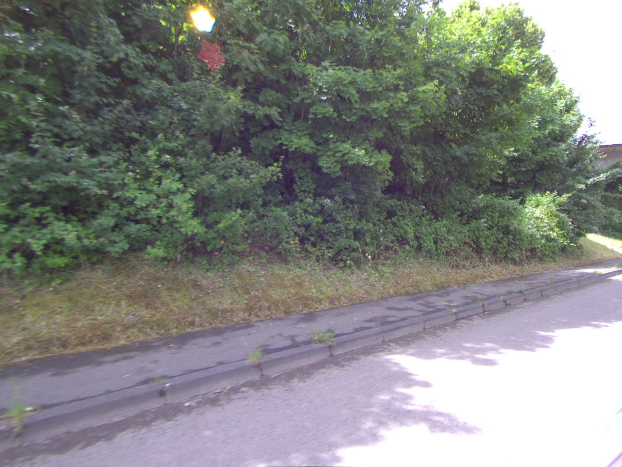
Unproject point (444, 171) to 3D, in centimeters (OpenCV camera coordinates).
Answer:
(363, -164, 1051)

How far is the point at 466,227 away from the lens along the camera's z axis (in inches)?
449

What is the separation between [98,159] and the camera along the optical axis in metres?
5.34

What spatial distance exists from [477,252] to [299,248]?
691cm

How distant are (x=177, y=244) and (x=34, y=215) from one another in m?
1.86

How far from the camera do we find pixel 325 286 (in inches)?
286

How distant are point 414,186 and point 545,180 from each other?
868 cm

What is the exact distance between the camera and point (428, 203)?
39.1ft

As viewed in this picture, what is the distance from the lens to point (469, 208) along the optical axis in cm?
1254

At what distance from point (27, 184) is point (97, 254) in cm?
121

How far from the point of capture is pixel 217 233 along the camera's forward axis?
6.29 metres

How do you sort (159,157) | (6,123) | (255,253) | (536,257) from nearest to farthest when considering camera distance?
(6,123) → (159,157) → (255,253) → (536,257)

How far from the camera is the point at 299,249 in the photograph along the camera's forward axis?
26.2 ft

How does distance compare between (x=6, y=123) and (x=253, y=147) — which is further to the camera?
(x=253, y=147)

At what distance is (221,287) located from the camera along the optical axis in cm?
596

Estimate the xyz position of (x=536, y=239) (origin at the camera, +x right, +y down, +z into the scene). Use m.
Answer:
(7.92, 0.22, 13.60)

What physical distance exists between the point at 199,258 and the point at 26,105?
301 cm

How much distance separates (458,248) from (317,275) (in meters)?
5.53

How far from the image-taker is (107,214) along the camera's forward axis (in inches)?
210

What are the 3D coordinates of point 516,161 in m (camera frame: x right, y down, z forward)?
(8.90, -3.01, 16.71)

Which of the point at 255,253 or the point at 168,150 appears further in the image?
the point at 255,253

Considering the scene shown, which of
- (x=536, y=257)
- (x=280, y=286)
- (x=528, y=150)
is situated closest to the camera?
(x=280, y=286)
